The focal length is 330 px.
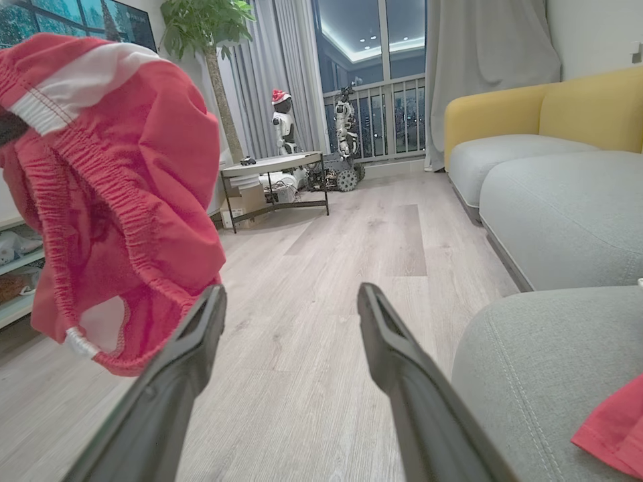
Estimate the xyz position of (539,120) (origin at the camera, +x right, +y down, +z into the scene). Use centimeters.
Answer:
(152.5, -84.9, 247.7)

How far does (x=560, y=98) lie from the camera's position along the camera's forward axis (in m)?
2.149

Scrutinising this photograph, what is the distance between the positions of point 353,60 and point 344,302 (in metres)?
3.359

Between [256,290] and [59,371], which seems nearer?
[59,371]

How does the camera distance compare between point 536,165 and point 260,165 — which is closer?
point 536,165

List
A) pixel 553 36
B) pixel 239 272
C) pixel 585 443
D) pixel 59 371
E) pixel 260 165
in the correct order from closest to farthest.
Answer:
1. pixel 585 443
2. pixel 59 371
3. pixel 239 272
4. pixel 260 165
5. pixel 553 36

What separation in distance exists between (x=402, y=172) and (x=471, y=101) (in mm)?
1152

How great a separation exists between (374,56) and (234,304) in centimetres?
339.7

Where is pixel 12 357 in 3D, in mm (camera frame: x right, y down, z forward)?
(-1217, 461, 1188)

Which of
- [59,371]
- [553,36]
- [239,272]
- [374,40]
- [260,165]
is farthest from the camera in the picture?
[374,40]

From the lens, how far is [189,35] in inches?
101.85

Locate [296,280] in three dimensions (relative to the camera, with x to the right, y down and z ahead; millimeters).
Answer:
(-113, 180, 1495)

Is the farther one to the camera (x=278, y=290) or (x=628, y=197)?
(x=278, y=290)

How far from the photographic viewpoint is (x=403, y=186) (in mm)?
3055

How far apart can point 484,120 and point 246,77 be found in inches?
92.34

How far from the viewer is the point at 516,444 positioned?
312 mm

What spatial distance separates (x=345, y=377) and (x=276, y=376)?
192mm

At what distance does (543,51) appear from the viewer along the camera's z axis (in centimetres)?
287.0

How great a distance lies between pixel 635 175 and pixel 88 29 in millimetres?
2610

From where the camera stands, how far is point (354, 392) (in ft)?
2.741

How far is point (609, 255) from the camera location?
660mm

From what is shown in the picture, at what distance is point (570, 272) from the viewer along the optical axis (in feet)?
2.520

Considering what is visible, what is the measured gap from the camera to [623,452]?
24.1 centimetres
